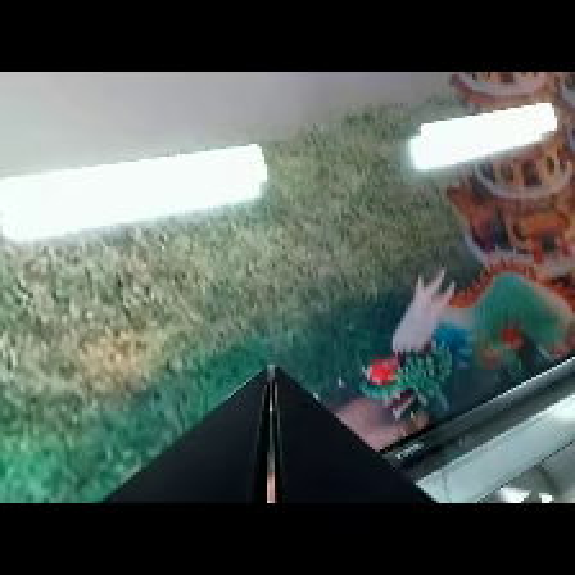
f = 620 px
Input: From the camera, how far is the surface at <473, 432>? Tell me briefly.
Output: Roughly 20.4 in.
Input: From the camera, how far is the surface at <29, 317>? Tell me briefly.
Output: Roughly 14.2 in.
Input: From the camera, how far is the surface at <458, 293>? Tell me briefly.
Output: Roughly 20.7 in.
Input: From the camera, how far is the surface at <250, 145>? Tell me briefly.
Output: Roughly 17.2 in.
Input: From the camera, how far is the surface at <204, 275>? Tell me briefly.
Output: Roughly 16.2 in.
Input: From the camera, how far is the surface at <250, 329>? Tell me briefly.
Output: Roughly 16.7 in.
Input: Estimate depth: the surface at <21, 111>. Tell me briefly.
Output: 14.4 in from the camera.
